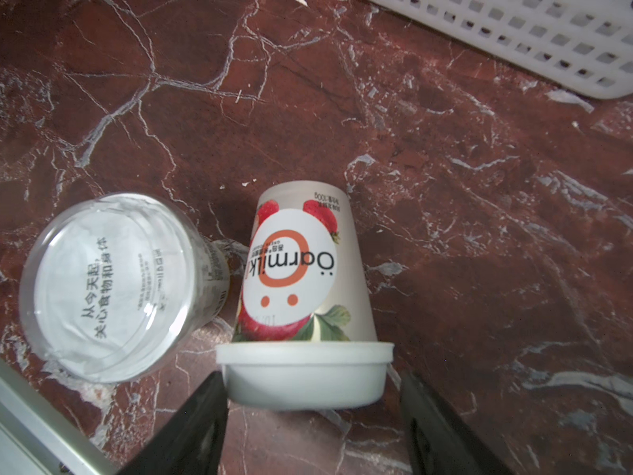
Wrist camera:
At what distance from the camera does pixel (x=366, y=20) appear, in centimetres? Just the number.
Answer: 18.0
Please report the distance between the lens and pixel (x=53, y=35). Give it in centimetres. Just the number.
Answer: 20.6
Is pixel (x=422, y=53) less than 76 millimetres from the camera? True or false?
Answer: false
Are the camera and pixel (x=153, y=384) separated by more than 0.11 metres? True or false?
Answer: true
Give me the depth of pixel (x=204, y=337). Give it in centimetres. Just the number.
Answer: 15.8
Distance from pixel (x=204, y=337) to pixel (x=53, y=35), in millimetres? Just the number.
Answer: 256
